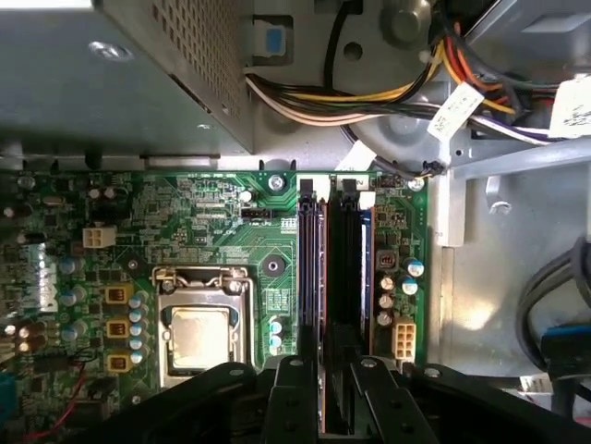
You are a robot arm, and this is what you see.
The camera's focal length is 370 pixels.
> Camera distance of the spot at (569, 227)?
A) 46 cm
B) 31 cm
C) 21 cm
C) 21 cm
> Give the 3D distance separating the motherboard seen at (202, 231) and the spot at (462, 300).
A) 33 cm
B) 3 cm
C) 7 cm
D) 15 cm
D) 15 cm
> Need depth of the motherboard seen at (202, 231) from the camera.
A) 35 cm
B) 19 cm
B) 19 cm
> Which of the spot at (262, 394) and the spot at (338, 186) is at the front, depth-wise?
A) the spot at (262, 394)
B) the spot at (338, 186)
A) the spot at (262, 394)
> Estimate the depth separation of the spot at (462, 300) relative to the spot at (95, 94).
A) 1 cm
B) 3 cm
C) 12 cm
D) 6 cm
C) 12 cm
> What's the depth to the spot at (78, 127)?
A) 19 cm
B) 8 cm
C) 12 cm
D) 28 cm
C) 12 cm
